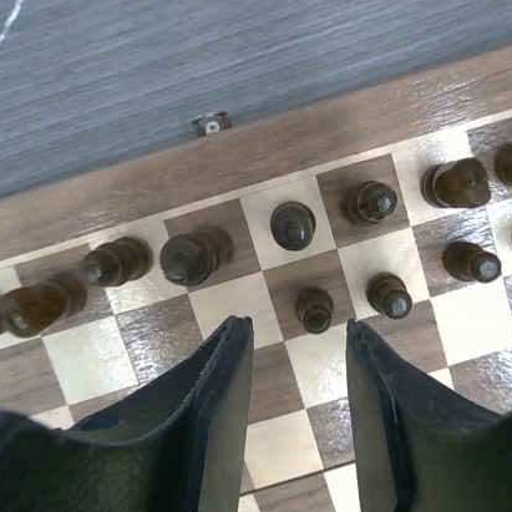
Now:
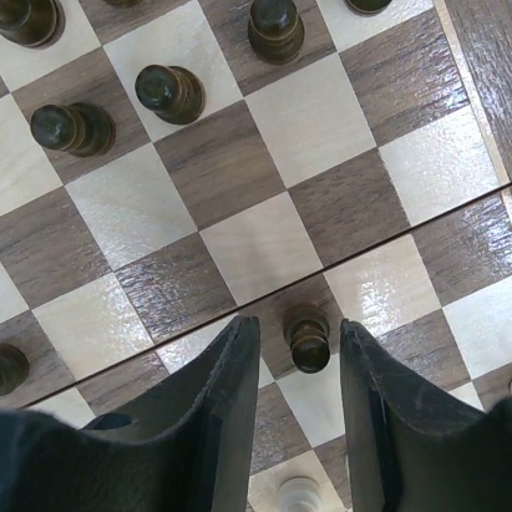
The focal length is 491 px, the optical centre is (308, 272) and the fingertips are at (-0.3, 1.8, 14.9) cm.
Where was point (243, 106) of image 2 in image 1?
[428, 304]
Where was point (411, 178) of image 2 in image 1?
out of view
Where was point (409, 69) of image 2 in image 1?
out of view
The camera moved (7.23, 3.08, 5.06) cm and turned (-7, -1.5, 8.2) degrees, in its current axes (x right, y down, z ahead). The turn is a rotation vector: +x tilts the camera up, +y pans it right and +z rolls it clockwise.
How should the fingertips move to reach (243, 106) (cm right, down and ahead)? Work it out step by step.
In image 1: (428, 304)
Lens distortion: small
Corrected for the turn = (428, 304) rotated by (7, 1.5, -8.2) degrees = (441, 226)
Parallax in x = 441 − 243 = 198 px
Pixels from centre = 441 − 308 = 133 px
Depth = (focal length × move right − pixels from centre × move ahead) ÷ parallax = (491 × 7.23 − 133 × 5.06) ÷ 198 = (3549.93 − 672.98) ÷ 198 = 2876.95 ÷ 198 = 14.5 cm
Right of the camera = (x − centre x) × depth ÷ focal length = (243 − 308) × 14.5 ÷ 491 = -1.9 cm
Down from the camera = (y − centre y) × depth ÷ focal length = (106 − 272) × 14.5 ÷ 491 = -4.9 cm
From the fingertips = (right, down, depth) − fingertips = (-1.9, -4.9, 14.5) − (-0.3, 1.8, 14.9) = (-1.6, -6.7, -0.4) cm
Between the fingers? no
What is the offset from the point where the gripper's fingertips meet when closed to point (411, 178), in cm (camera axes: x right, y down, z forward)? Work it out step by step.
In image 1: out of view, so can't triangulate
Depth ≈ 15.2 cm
Right of the camera = (x − centre x) × depth ÷ focal length = (411 − 308) × 15.2 ÷ 491 = 3.2 cm
Down from the camera = (y − centre y) × depth ÷ focal length = (178 − 272) × 15.2 ÷ 491 = -2.9 cm
From the fingertips = (right, down, depth) − fingertips = (3.2, -2.9, 15.2) − (-0.3, 1.8, 14.9) = (3.5, -4.7, 0.3) cm
Between the fingers? no
